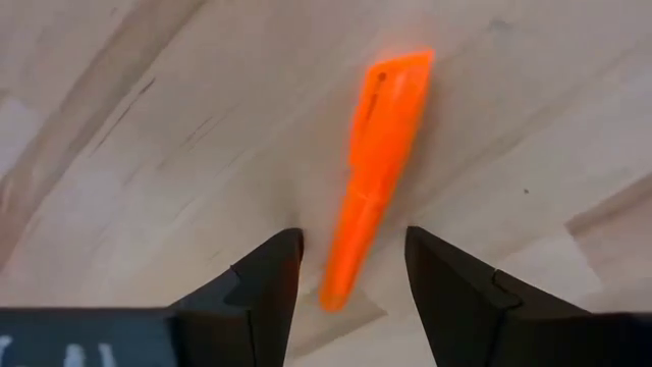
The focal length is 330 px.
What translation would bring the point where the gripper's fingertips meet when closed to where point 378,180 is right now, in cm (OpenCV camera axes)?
(0.1, -2.0, -3.3)

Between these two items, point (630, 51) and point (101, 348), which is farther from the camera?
point (630, 51)

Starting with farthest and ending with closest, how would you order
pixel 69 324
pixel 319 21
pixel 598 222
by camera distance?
pixel 598 222
pixel 319 21
pixel 69 324

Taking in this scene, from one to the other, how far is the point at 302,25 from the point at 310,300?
0.072 metres

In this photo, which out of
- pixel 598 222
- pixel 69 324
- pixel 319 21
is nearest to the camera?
pixel 69 324

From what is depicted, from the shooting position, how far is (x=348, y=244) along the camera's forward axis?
84 millimetres

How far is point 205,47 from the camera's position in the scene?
62 millimetres

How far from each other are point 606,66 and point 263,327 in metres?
0.086

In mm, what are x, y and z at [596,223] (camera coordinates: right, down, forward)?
(69, 10, 84)

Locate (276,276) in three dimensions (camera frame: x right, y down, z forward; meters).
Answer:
(-0.011, 0.020, 0.073)

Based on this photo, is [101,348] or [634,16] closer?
[101,348]

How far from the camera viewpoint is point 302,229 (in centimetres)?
8.7

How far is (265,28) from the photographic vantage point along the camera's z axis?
6.1 centimetres

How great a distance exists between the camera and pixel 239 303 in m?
0.059

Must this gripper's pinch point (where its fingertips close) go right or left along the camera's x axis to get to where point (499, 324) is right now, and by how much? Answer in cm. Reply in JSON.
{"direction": "right", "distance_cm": 2.1}

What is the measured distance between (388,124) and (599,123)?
0.046 m

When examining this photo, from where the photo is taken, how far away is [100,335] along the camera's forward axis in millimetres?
34

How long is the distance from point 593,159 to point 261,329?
82 mm

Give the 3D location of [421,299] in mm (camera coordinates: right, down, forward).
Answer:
(26, 31, 92)

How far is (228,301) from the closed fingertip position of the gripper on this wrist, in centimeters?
5.8

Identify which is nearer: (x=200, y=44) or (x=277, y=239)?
(x=200, y=44)

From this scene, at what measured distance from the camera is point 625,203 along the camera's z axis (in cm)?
8.1

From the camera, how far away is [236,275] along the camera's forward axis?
0.228ft

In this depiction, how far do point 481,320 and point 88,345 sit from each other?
0.064m

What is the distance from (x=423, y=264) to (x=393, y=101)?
1.77 inches

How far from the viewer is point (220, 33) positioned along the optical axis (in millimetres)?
61
